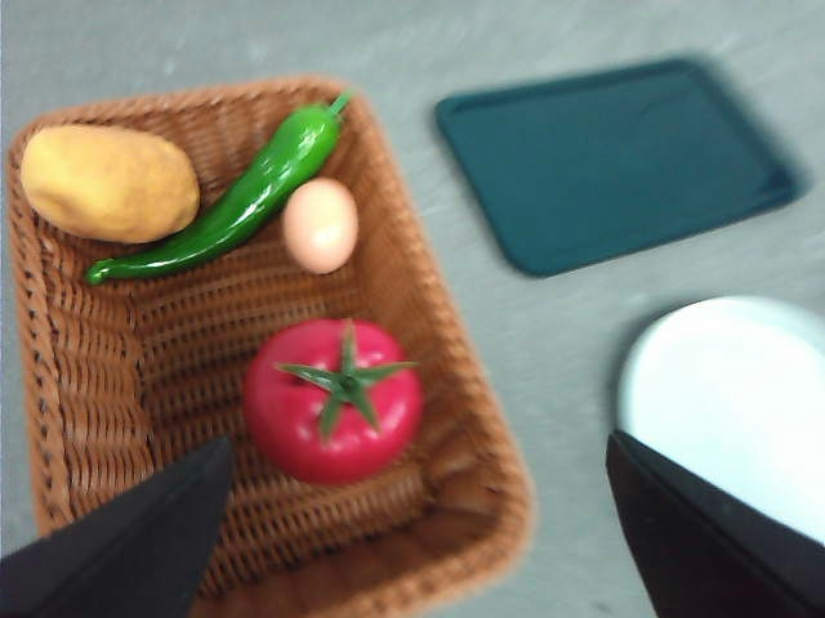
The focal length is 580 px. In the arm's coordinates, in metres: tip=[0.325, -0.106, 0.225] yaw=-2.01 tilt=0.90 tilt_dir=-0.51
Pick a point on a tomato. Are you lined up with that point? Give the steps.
Tomato: at (330, 392)
Spot straight below the gripper: (392, 560)
Gap right in the picture ≈ -0.030 m
Gap up in the picture ≈ 0.063 m
Picture right, in the arm's axes = (cos(yaw), sin(yaw)) = (cos(-2.01), sin(-2.01)) = (-0.425, -0.905)
Picture up, in the arm's axes = (-sin(yaw), cos(yaw)) = (0.905, -0.425)
Move = gap right × picture right + gap up × picture up = -0.030 × (-0.425, -0.905) + 0.063 × (0.905, -0.425) = (0.070, 0.000) m
New position = tip + move = (0.325, -0.106) + (0.070, 0.000) = (0.395, -0.106) m
Distance to move = √(0.070² + 0.000²) = 0.070 m
Lined up (within 0.02 m)? 0.070 ≥ 0.02, so no
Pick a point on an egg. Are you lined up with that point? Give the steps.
Egg: at (322, 213)
Spot straight below the gripper: (392, 560)
Gap right in the picture ≈ -0.044 m
Gap up in the picture ≈ 0.178 m
Picture right, in the arm's axes = (cos(yaw), sin(yaw)) = (cos(-2.01), sin(-2.01)) = (-0.425, -0.905)
Picture up, in the arm's axes = (-sin(yaw), cos(yaw)) = (0.905, -0.425)
Move = gap right × picture right + gap up × picture up = -0.044 × (-0.425, -0.905) + 0.178 × (0.905, -0.425) = (0.180, -0.036) m
New position = tip + move = (0.325, -0.106) + (0.180, -0.036) = (0.505, -0.142) m
Distance to move = √(0.180² + (-0.036)²) = 0.184 m
Lined up (within 0.02 m)? 0.184 ≥ 0.02, so no
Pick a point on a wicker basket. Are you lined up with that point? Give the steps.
Wicker basket: at (135, 363)
Spot straight below the gripper: (392, 560)
Gap right in the picture ≈ -0.138 m
Gap up in the picture ≈ 0.100 m
Picture right, in the arm's axes = (cos(yaw), sin(yaw)) = (cos(-2.01), sin(-2.01)) = (-0.425, -0.905)
Picture up, in the arm's axes = (-sin(yaw), cos(yaw)) = (0.905, -0.425)
Move = gap right × picture right + gap up × picture up = -0.138 × (-0.425, -0.905) + 0.100 × (0.905, -0.425) = (0.149, 0.082) m
New position = tip + move = (0.325, -0.106) + (0.149, 0.082) = (0.474, -0.024) m
Distance to move = √(0.149² + 0.082²) = 0.170 m
Lined up (within 0.02 m)? 0.170 ≥ 0.02, so no
